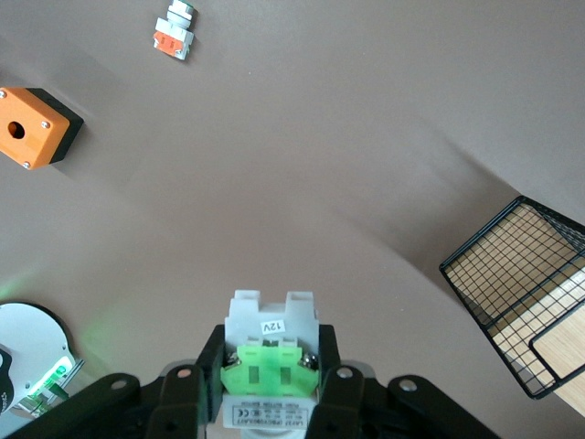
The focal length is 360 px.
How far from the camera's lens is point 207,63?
461 mm

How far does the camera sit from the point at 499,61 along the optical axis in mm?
444

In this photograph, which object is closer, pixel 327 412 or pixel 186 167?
pixel 327 412

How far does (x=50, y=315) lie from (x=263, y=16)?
597mm

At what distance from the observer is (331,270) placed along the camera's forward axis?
21.99 inches

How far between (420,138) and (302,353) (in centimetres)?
41.8

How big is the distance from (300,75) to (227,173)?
168 mm

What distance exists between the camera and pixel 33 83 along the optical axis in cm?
48.0

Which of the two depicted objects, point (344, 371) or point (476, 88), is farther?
point (476, 88)

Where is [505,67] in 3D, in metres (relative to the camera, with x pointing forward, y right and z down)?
(0.445, 0.267, -0.198)

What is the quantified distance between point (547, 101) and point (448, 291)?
30.0 centimetres

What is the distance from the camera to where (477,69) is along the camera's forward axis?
448 mm

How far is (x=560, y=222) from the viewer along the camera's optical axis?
0.420 metres

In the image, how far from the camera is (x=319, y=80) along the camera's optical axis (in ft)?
1.514

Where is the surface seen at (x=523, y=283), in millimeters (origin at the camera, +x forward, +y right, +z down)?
(410, 266, 70)

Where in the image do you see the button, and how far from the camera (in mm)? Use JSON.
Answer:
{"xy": [271, 351], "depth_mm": 132}

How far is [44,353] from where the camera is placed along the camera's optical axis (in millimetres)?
586

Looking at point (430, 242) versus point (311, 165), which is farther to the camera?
point (430, 242)
